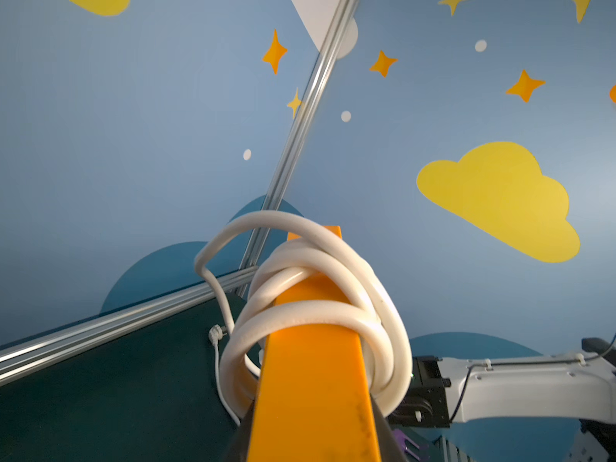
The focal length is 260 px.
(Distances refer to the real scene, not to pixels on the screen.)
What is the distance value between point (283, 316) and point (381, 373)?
41 mm

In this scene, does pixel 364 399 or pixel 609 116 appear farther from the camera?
pixel 609 116

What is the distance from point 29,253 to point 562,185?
2.962 ft

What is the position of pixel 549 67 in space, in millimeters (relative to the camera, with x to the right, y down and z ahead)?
(471, -297, 523)

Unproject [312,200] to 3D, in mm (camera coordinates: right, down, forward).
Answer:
(10, -73, 711)

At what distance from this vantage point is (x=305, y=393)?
0.228ft

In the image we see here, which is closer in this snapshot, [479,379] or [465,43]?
[479,379]

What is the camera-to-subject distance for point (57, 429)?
338 mm

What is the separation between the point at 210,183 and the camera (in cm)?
53.9

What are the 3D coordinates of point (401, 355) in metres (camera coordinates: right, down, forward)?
(0.035, 0.044, 0.093)

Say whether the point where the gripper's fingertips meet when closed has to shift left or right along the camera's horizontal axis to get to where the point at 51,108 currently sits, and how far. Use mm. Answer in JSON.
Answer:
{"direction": "left", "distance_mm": 275}

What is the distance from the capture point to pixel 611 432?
0.955 feet

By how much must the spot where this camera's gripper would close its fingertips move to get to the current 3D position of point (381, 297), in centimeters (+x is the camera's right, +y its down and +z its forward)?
(2.7, -3.3, 0.5)

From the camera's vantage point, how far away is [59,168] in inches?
12.51

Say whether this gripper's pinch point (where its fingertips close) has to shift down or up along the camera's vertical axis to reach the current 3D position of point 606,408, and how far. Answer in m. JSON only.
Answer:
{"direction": "down", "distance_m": 0.123}

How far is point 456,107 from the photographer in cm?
58.2

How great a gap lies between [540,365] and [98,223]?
24.46 inches

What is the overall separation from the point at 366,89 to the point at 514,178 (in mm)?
377

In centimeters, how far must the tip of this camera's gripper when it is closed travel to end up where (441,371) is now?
31.3

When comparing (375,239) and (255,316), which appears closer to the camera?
(255,316)

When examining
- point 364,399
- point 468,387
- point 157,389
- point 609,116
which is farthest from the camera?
point 609,116

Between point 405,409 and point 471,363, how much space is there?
109 mm

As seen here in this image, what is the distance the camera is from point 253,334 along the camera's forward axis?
0.087 meters

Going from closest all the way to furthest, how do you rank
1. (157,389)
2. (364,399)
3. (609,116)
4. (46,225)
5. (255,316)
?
1. (364,399)
2. (255,316)
3. (46,225)
4. (157,389)
5. (609,116)

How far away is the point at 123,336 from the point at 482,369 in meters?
0.574

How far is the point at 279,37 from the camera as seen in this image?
514 mm

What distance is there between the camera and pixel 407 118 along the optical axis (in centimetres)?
61.6
